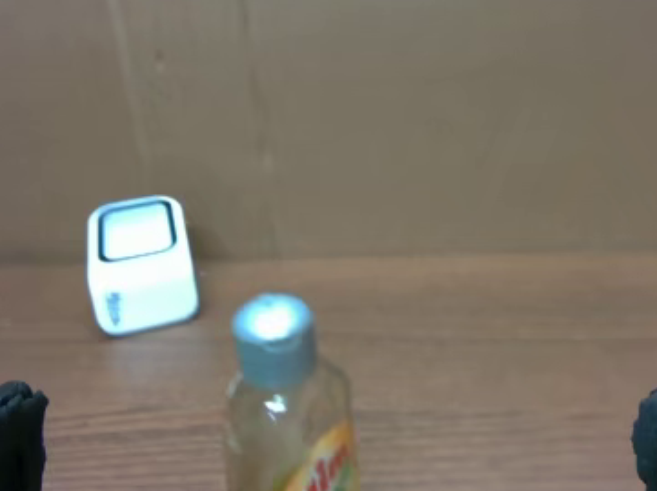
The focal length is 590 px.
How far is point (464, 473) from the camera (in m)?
0.352
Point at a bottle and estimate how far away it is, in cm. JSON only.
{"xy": [293, 482], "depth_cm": 23.1}
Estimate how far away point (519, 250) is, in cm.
63.6
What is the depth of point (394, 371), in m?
0.454
